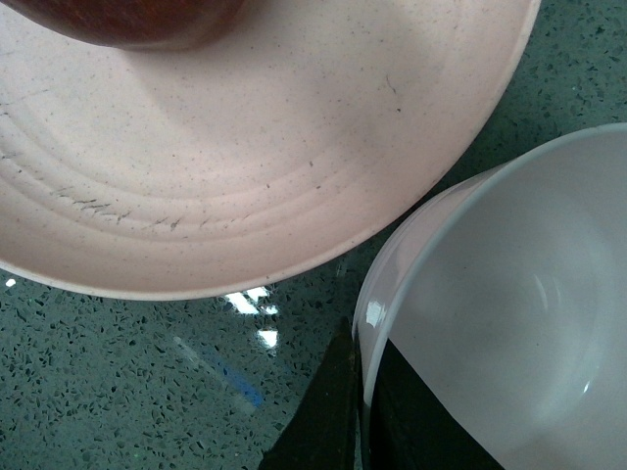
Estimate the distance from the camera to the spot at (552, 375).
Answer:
Approximately 0.138 metres.
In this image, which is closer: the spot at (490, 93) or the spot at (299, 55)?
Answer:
The spot at (490, 93).
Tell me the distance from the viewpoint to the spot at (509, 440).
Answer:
Approximately 0.135 metres.
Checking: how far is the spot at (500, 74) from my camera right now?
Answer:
Approximately 0.111 metres.
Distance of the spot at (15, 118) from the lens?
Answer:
Approximately 0.136 metres.
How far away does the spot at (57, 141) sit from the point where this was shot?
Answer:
Approximately 0.137 metres.
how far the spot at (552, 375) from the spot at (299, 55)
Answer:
Approximately 0.144 metres.
